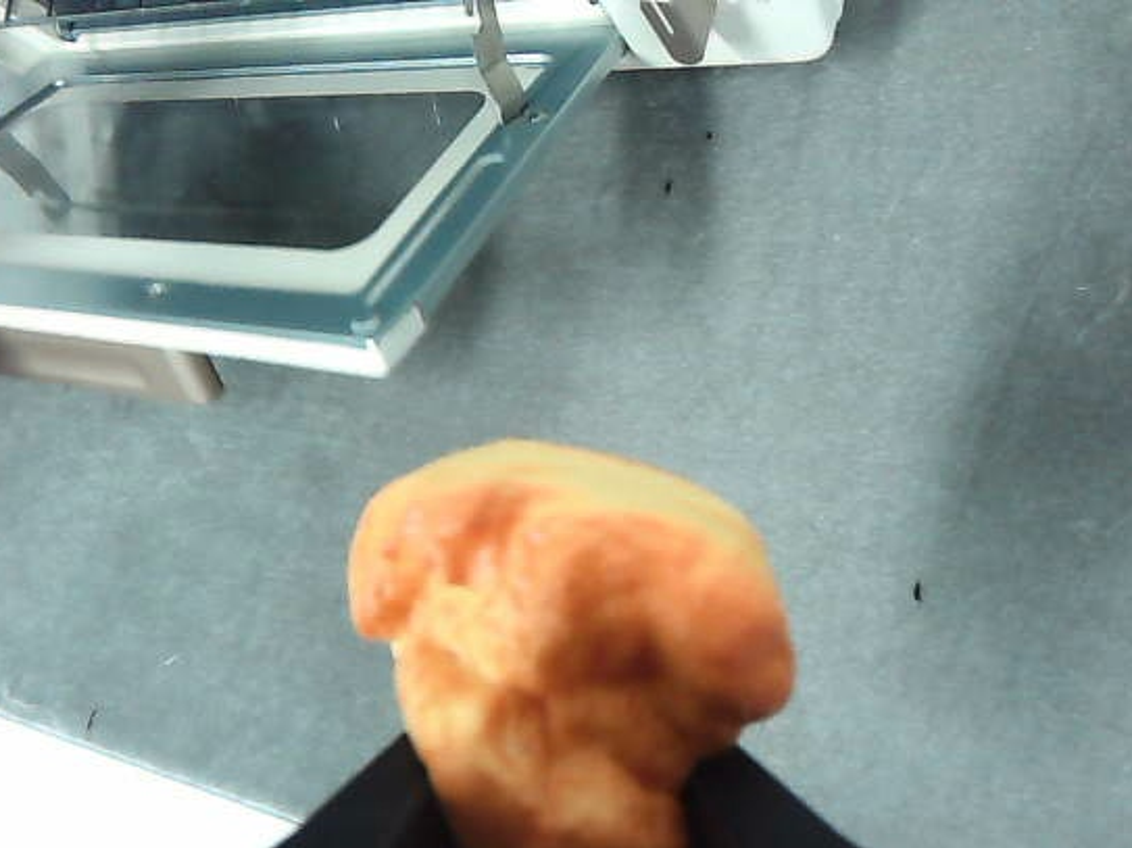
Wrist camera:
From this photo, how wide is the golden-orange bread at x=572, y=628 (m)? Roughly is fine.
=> about 0.04 metres
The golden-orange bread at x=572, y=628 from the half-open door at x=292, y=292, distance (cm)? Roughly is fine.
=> about 17 centimetres
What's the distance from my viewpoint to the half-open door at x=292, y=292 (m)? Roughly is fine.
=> about 0.23 metres
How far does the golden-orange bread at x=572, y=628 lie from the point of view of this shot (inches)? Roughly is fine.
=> about 3 inches
